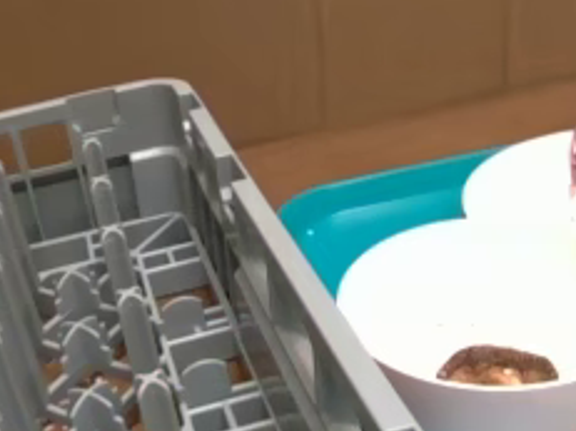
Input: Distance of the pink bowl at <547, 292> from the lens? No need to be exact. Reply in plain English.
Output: Maybe 38 centimeters.
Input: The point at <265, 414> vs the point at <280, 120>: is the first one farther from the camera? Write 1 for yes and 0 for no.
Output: 0
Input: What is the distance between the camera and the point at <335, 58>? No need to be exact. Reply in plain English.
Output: About 62 centimeters from the camera.
